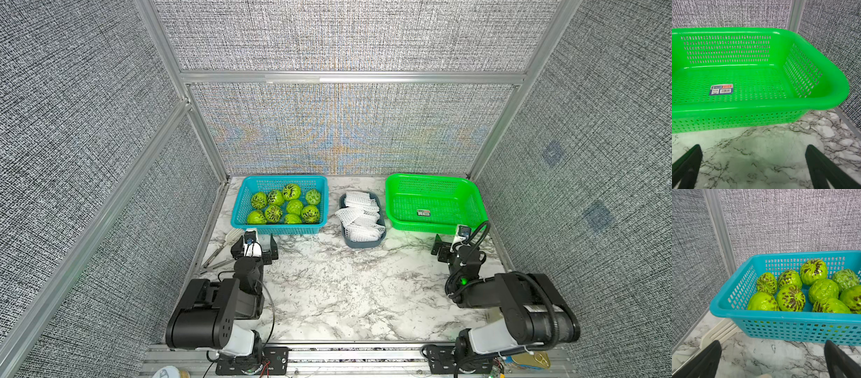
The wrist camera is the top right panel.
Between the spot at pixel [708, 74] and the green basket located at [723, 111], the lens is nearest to the green basket located at [723, 111].
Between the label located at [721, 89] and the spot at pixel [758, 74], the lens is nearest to the label located at [721, 89].
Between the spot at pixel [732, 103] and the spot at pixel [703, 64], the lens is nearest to the spot at pixel [732, 103].
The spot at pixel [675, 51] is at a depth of 26 cm.
